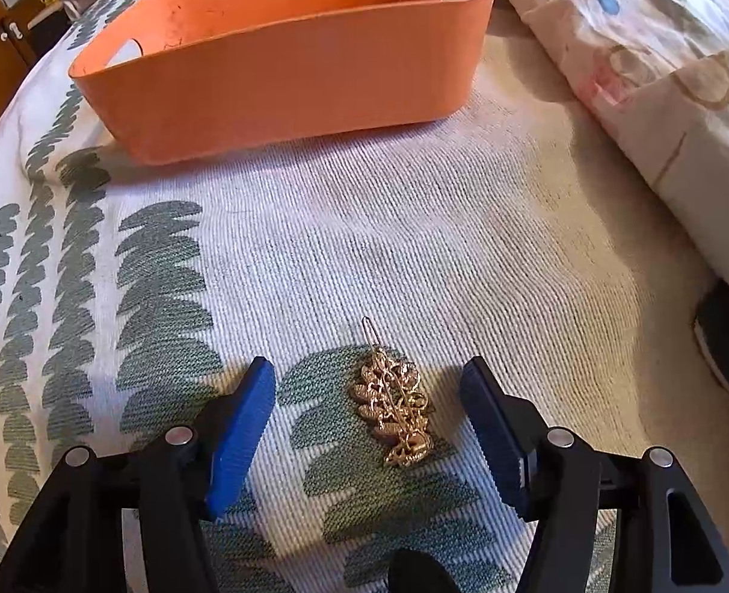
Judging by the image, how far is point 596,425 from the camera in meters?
0.105

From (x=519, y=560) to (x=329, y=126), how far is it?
177 millimetres

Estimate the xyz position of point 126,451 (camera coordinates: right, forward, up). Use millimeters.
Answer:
(-84, 104, -56)

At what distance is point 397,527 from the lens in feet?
0.308

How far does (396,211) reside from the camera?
145mm

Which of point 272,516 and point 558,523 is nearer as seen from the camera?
point 558,523

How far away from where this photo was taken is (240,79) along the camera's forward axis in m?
0.114

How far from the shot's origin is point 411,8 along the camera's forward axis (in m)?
0.096

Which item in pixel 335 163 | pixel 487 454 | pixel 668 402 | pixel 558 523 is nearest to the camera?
pixel 558 523

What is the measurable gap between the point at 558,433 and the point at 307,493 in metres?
0.071

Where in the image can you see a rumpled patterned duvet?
(704,65)

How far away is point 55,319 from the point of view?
14.4 centimetres

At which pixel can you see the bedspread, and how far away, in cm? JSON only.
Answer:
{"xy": [433, 257], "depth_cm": 13.4}

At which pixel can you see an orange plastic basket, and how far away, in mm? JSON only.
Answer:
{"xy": [282, 83], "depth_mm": 120}

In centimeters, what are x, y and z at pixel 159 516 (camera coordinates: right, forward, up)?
(-3.8, 5.3, -4.2)

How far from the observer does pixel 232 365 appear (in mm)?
118

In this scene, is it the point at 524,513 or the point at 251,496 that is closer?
the point at 524,513

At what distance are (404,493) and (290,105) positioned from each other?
143 millimetres

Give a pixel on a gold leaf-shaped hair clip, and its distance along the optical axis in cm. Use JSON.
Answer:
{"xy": [394, 414], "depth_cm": 10.9}

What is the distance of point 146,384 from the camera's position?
115 mm

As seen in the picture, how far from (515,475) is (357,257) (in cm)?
9.2
